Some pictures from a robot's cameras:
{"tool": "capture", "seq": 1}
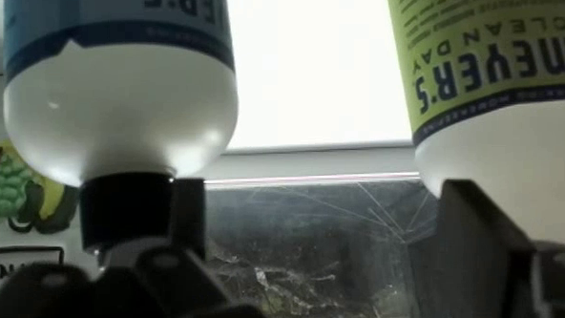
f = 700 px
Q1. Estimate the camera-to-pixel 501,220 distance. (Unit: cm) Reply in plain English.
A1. 14.7 cm from the camera.

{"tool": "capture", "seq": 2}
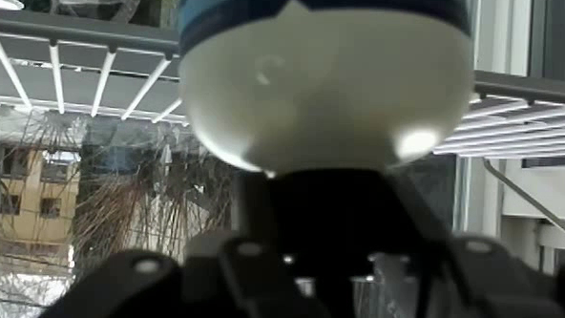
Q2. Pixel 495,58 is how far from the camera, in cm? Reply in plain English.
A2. Roughly 69.4 cm.

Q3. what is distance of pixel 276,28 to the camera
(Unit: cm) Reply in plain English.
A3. Roughly 13.9 cm.

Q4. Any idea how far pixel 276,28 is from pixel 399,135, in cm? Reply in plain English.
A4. Estimated: 3.5 cm.

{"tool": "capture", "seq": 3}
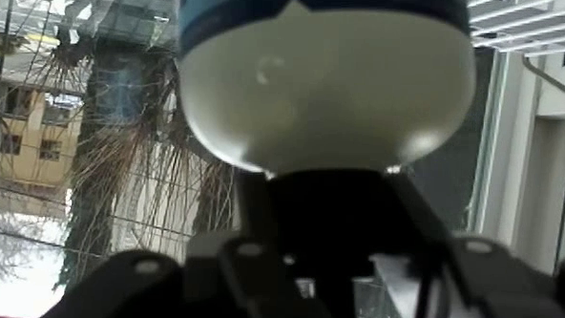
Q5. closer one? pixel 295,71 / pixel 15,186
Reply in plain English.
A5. I'd say pixel 295,71.

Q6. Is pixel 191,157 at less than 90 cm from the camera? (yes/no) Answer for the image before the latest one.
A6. yes

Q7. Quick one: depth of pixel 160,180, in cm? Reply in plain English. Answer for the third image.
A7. Roughly 62.4 cm.

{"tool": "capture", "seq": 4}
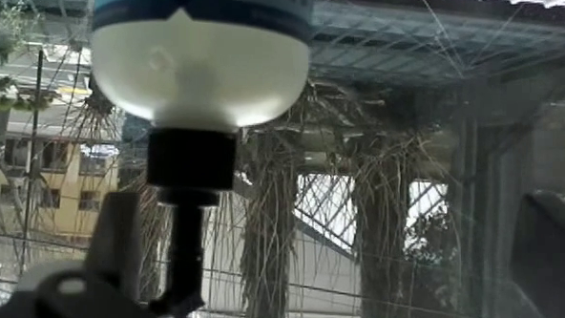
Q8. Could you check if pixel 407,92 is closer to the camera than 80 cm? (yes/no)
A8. yes

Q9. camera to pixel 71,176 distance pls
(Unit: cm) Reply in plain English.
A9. It's roughly 51.1 cm from the lens.

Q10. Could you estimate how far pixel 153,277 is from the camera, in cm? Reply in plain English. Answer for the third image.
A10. It's 11.5 cm away.

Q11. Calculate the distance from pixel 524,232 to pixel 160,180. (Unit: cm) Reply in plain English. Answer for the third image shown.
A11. Roughly 33.2 cm.

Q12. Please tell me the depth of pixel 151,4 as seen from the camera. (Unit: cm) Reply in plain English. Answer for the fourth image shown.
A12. About 18.5 cm.

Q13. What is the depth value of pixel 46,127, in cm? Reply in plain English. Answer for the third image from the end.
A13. About 60.3 cm.

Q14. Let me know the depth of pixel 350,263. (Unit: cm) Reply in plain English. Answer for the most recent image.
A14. The camera is 56.8 cm from pixel 350,263.

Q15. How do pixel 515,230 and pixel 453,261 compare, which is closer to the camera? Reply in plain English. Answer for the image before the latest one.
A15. Pixel 453,261.

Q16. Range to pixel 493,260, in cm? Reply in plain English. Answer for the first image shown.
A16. Roughly 14.3 cm from the viewpoint.

